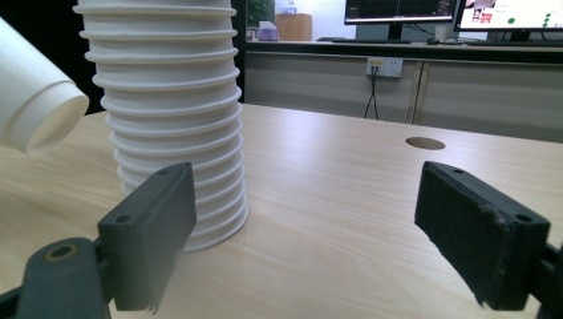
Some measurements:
point <32, 201> range from camera - 10 inches
point <264, 197> range from camera - 10 inches
point <433, 59> range from camera - 52 inches
point <483, 28> range from camera - 53 inches
